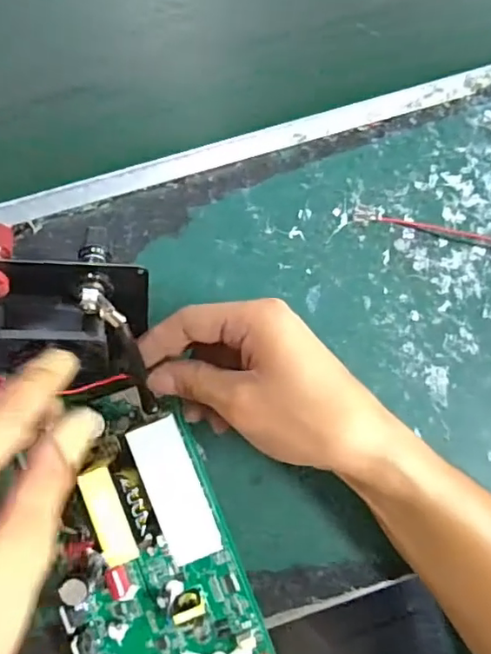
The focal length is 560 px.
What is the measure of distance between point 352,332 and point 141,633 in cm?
21.3

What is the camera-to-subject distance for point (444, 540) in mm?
266

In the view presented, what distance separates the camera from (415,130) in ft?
1.208

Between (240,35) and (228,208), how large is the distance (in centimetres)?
148.9

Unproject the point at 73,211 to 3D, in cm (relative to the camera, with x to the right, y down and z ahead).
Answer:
(-10.7, -7.2, 35.1)

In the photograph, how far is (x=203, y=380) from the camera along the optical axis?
0.283m

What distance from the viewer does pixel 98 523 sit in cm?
26.9

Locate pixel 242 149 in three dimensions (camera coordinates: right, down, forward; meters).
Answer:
(-0.002, -0.112, 0.361)

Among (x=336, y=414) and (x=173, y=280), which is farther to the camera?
(x=173, y=280)

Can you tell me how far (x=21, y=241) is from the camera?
1.134 ft

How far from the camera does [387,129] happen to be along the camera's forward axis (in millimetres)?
368

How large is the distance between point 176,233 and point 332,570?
0.221 metres

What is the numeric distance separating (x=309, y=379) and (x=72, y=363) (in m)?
0.106

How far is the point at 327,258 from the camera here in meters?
0.351

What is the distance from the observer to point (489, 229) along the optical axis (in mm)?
361

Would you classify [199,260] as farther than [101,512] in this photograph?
Yes

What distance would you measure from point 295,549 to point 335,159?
240 mm

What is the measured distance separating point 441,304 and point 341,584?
17.8 cm

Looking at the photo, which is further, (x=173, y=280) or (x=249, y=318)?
(x=173, y=280)

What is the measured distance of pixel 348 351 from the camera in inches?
13.52

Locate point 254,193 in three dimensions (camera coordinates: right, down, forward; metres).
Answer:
(0.005, -0.084, 0.355)
